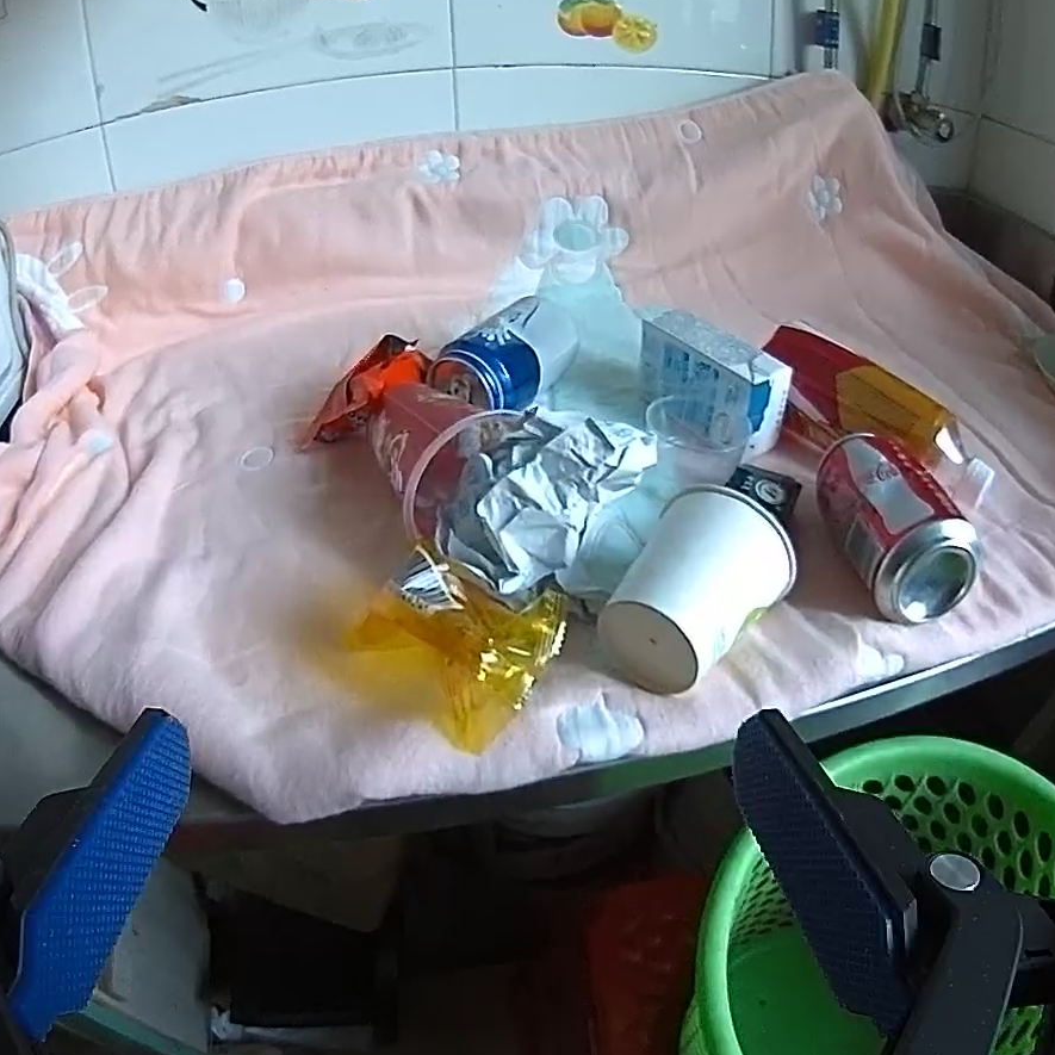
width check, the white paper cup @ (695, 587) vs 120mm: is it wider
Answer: no
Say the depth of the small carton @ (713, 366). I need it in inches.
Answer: 17.7in
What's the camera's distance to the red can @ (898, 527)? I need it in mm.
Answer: 313mm
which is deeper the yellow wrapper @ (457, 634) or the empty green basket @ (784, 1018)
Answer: the empty green basket
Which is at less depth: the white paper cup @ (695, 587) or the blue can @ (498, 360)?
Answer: the white paper cup
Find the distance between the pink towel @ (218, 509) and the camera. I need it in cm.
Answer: 44.4cm
